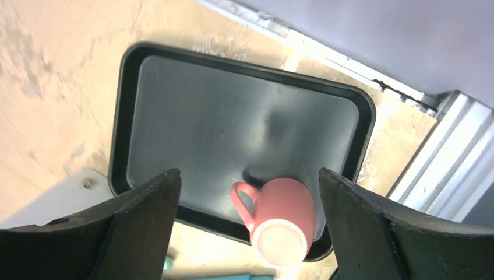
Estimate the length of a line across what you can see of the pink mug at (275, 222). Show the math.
Actual size ≈ 7.8 cm
Edge pixels: (246, 227), (315, 217)
Size in the image = √((315 − 246)² + (227 − 217)²) = 70 px
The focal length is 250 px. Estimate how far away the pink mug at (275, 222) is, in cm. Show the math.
Distance from the camera = focal length × actual size / size in the image = 250 × 7.8 / 70 = 27.9 cm
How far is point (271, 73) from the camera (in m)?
0.315
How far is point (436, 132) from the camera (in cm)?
30.8
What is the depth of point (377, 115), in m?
0.318
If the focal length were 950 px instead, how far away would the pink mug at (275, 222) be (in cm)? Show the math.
Distance from the camera = focal length × actual size / size in the image = 950 × 7.8 / 70 = 105.9 cm
